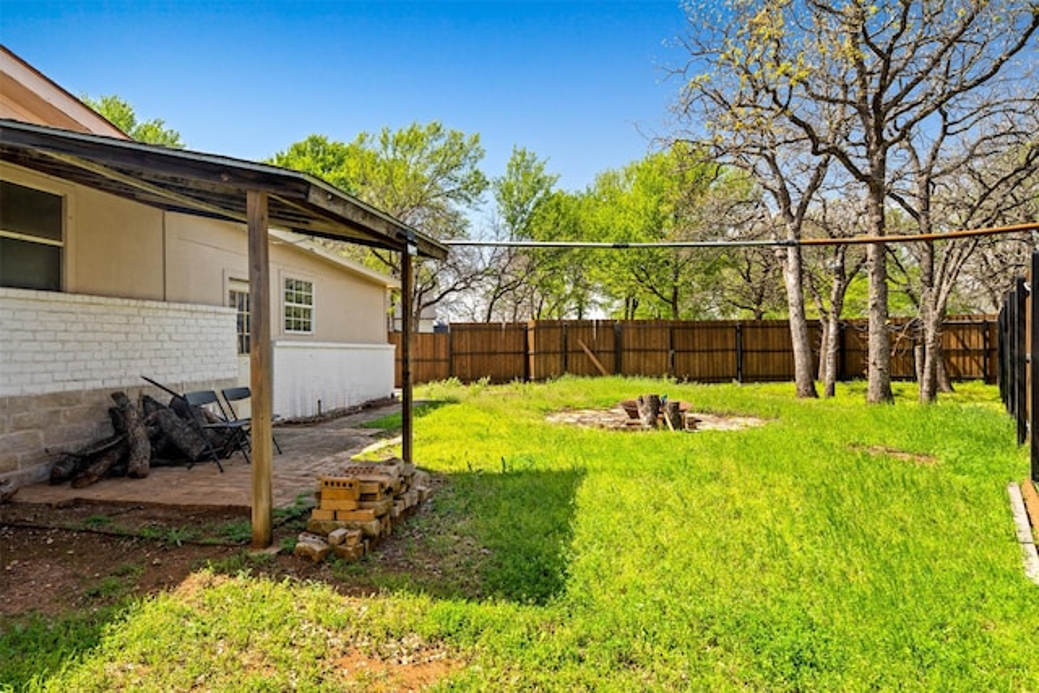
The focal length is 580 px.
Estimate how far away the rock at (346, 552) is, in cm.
355.3
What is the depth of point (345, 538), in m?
3.592
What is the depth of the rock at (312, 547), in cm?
350.7
